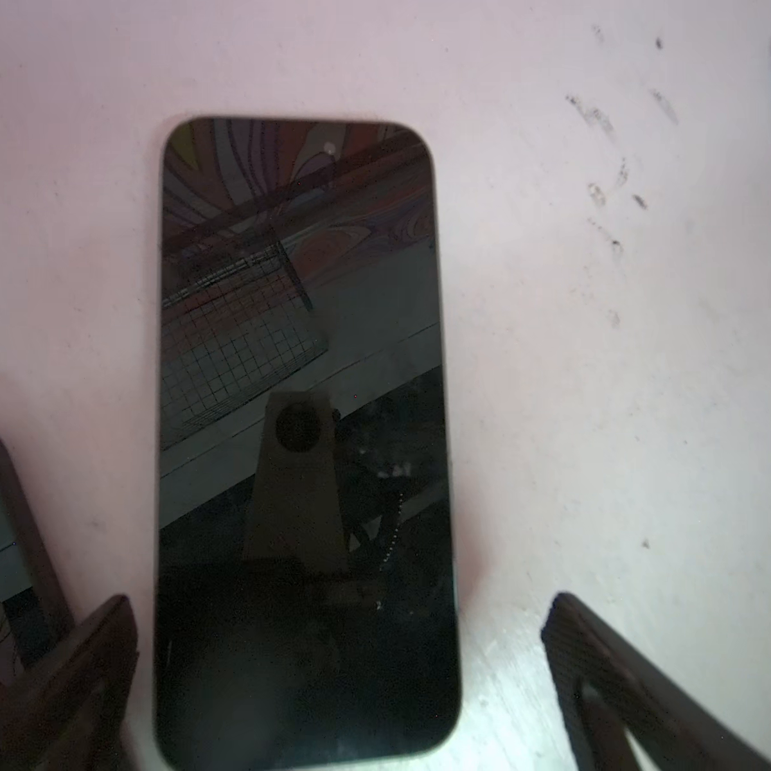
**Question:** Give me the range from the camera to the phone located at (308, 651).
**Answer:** Looking through the camera, the phone located at (308, 651) is about 102mm away.

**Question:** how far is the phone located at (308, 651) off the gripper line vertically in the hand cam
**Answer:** In the tool frame, the up-or-down offset from the tool line to the phone located at (308, 651) is 12mm down.

